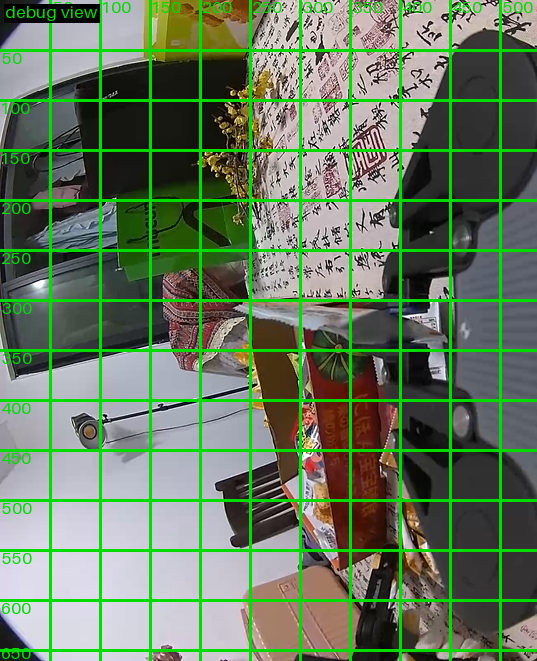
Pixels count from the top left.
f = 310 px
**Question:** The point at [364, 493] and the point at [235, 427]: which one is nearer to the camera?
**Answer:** point at [364, 493]

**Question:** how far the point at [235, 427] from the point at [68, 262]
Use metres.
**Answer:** 1.63

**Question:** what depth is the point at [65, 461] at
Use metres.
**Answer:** 1.49

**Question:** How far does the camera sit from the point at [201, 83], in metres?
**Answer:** 0.41

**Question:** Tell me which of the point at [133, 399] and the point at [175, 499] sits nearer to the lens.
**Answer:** point at [175, 499]

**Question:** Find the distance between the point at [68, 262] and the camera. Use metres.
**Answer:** 1.66

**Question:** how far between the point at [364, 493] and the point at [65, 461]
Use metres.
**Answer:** 2.17

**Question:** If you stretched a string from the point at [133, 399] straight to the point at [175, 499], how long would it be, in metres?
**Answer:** 0.79

